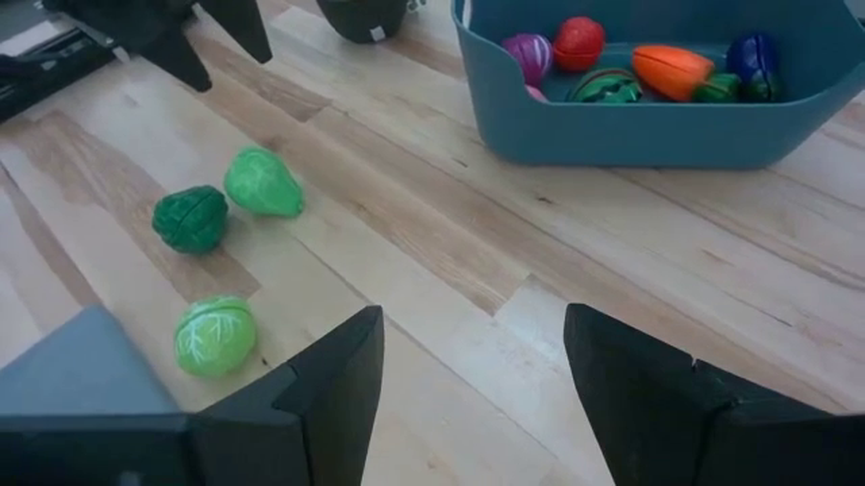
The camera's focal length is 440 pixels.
If someone said the camera shows the light green toy seen at column 214, row 336 on the gripper's right, would you disagree or agree?
=> Disagree.
Suppose the image is rotated 180 degrees. Which of the dark green broccoli-like toy seen at column 191, row 213 or the light green toy seen at column 214, row 336 would end up nearer the top edge?
=> The light green toy.
Would swinging the camera left bring the light green toy seen at column 214, row 336 closer to the middle of the image?
=> Yes.
Suppose a hand presses on the camera-view right side of the dark green broccoli-like toy seen at column 191, row 213 and shoves it sideways; will the dark green broccoli-like toy seen at column 191, row 213 go toward the gripper or away from the gripper?
=> Away from the gripper.
